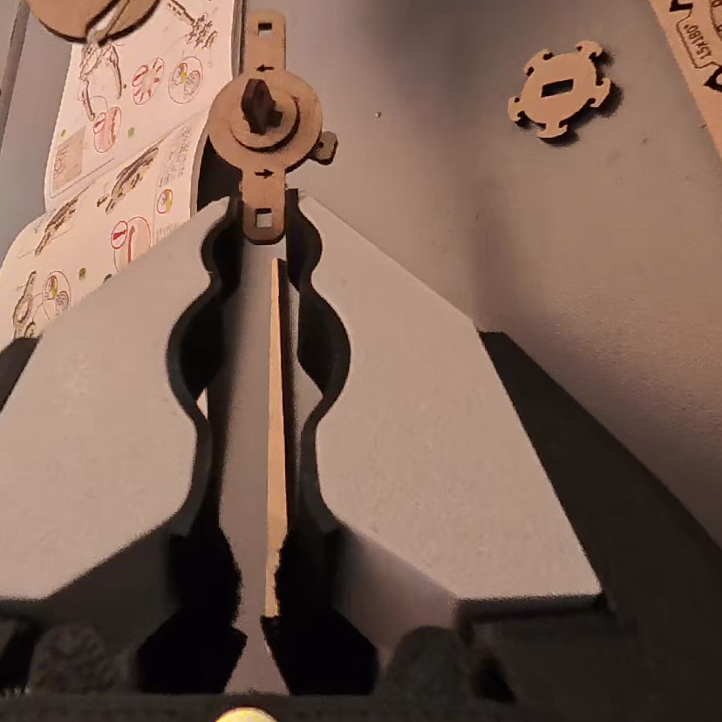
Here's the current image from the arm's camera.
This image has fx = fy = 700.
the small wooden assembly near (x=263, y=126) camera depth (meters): 0.138
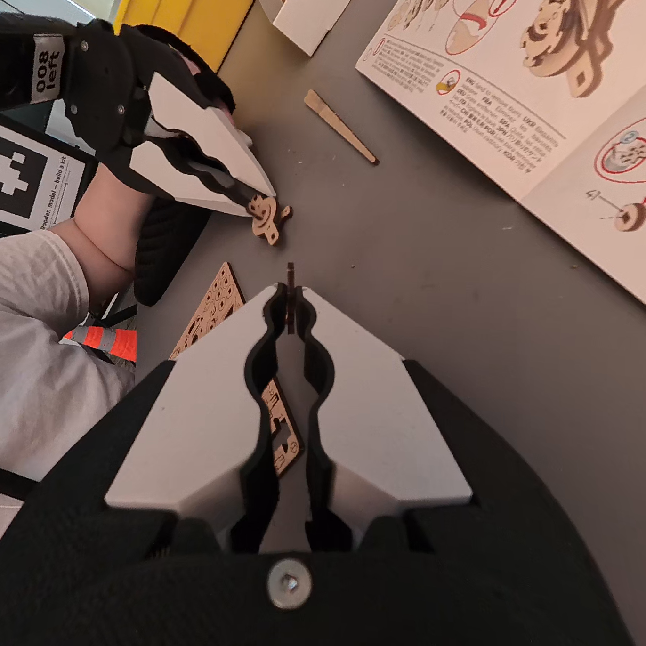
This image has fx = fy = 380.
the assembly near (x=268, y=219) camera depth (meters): 0.227
